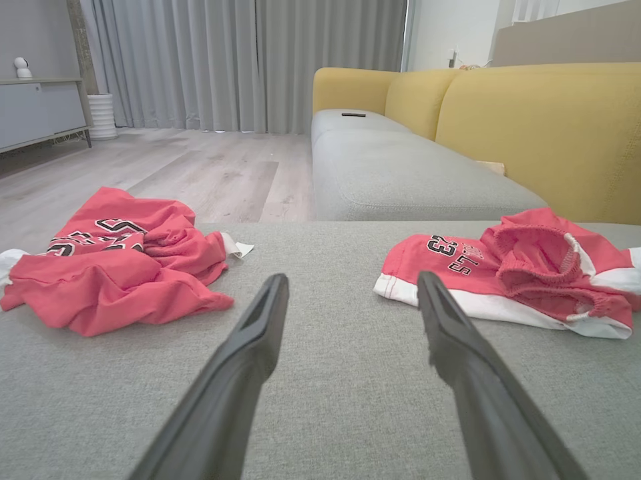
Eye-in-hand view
Q: depth from camera for the spot at pixel [601, 39]
Report lengths in cm.
A: 102.5 cm
Q: depth from camera for the spot at pixel [556, 323]
Report lengths in cm.
A: 27.3 cm
Q: depth from camera for the spot at pixel [378, 266]
Report lengths in cm.
A: 37.5 cm
Q: depth from camera for the spot at pixel [279, 68]
Report lengths in cm.
A: 359.5 cm
Q: depth from camera for the spot at pixel [188, 214]
Report lengths in cm.
A: 43.3 cm
Q: depth from camera for the spot at pixel [427, 441]
Report lengths in cm.
A: 19.8 cm
Q: Depth of the spot at pixel [222, 114] from the viewer (cm)?
A: 374.2 cm
